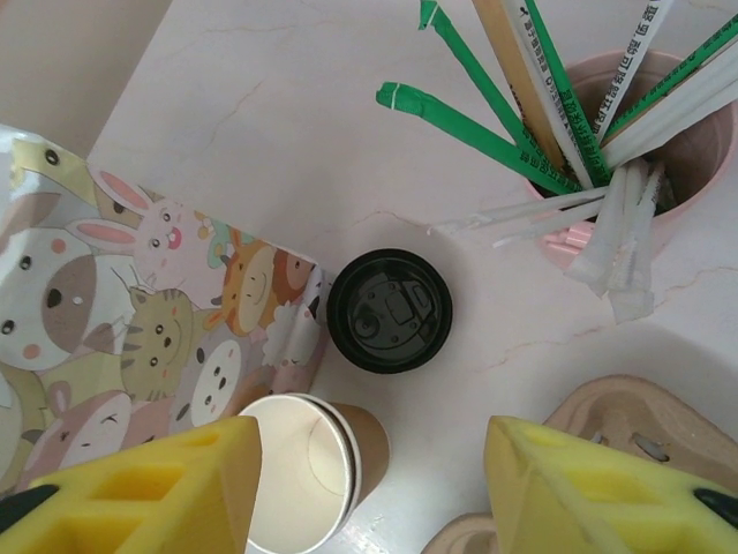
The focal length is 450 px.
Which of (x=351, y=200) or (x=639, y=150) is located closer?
(x=639, y=150)

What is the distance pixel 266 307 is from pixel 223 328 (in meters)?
0.039

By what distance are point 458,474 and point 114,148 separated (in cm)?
52.5

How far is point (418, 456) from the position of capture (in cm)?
33.2

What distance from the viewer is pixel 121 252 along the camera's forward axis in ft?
0.597

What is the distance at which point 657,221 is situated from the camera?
0.206 meters

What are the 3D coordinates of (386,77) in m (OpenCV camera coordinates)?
(0.018, -0.182, 0.412)

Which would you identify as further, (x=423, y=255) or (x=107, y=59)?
(x=107, y=59)

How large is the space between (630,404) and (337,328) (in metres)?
0.192

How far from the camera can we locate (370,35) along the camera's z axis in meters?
0.430

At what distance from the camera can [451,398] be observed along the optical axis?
331 millimetres

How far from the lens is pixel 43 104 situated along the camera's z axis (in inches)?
21.49

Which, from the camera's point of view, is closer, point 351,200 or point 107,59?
point 351,200

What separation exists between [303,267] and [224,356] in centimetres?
8.8

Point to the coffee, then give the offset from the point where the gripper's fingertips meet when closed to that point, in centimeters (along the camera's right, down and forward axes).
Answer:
(390, 311), offset (1.6, -0.8, 24.5)

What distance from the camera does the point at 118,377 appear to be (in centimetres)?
19.5

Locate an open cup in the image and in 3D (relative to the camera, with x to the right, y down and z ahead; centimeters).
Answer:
(298, 462), at (-5.1, 13.7, 33.4)

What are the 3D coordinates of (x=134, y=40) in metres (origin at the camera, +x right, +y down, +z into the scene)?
(-0.309, -0.314, 0.596)

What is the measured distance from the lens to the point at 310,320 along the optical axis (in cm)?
34.2
